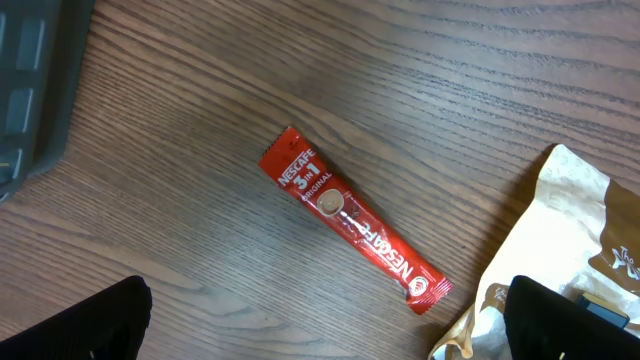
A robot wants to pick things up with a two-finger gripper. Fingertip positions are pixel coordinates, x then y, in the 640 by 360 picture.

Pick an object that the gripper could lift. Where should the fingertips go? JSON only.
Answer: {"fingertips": [[342, 246], [390, 211]]}

